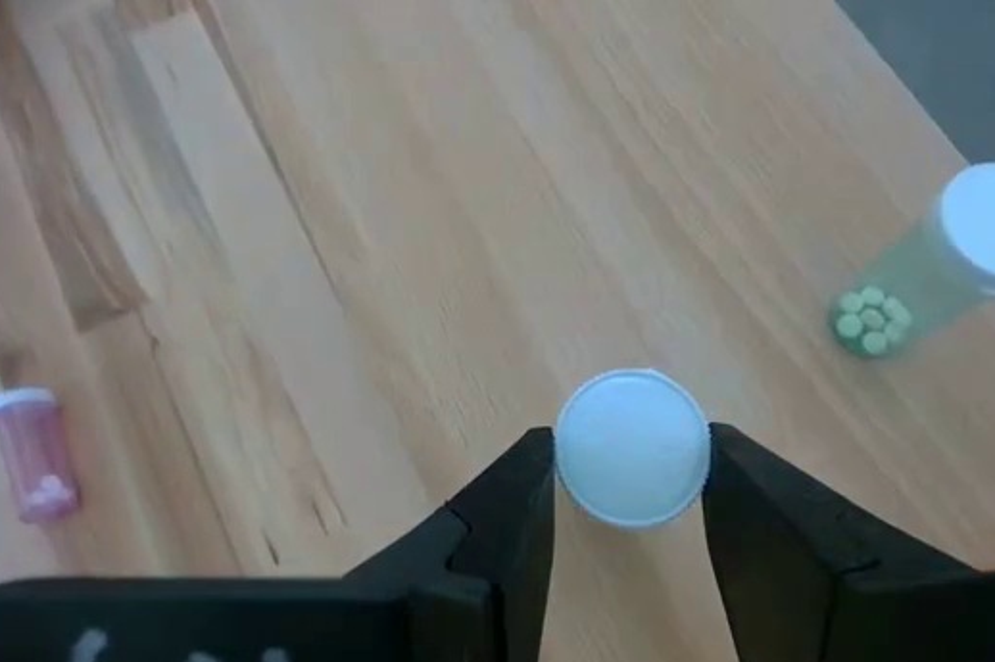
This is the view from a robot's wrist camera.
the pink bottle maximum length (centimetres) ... 6.4
